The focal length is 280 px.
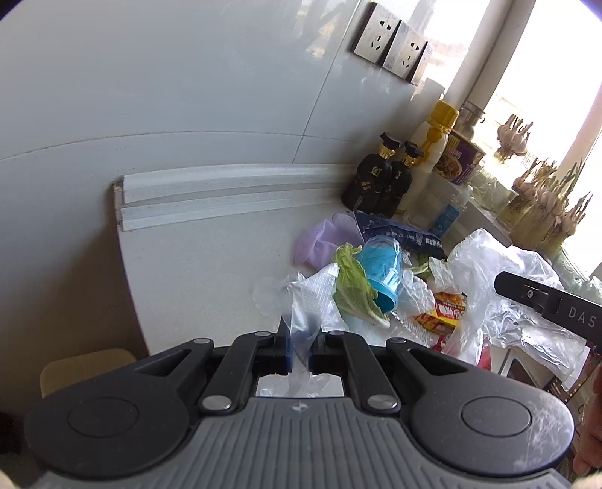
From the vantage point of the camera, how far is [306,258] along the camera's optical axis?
1.158ft

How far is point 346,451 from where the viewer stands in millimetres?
46

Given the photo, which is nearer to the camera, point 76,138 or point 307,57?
point 76,138

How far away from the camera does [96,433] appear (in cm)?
4.0

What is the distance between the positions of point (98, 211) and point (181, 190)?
4.41 inches

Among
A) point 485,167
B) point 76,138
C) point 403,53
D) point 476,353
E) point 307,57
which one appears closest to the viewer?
point 476,353

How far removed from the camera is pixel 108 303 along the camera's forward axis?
0.372 metres

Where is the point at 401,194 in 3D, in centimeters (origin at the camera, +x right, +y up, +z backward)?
(19.1, 11.2, -49.9)

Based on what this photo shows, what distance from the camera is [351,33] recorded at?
0.282 meters

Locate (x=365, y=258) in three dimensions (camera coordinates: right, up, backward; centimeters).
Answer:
(7.6, -0.6, -32.5)

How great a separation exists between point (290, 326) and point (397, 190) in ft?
1.461

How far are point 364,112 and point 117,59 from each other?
1.222 feet

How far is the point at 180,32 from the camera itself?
0.615 ft

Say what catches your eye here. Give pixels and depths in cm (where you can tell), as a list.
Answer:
- clear plastic bag [485, 270]
- cabbage leaf [354, 289]
- white counter [195, 270]: 29.0 cm
- purple glove [323, 237]: 38.3 cm
- blue cup [381, 269]: 30.5 cm

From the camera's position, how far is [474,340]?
6.79 inches

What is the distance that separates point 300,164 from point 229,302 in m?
0.252

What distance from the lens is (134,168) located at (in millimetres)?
268

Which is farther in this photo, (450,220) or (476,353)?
(450,220)
